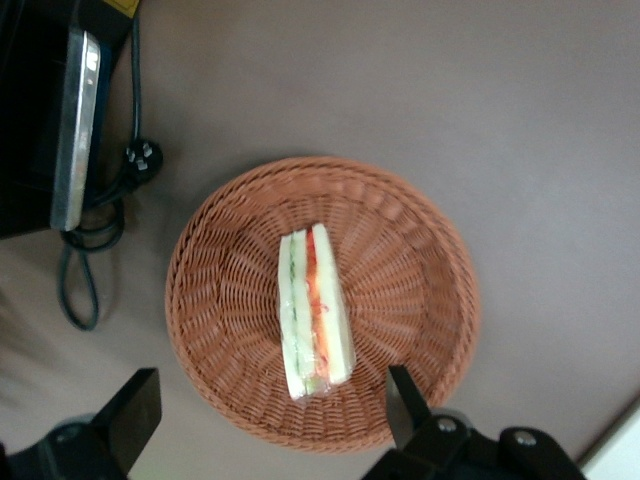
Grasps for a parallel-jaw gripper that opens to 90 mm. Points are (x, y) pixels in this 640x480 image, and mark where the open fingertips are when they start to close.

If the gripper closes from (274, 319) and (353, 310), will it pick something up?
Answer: Yes

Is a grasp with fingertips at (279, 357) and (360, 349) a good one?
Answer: Yes

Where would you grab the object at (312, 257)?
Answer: [[268, 313], [354, 300]]

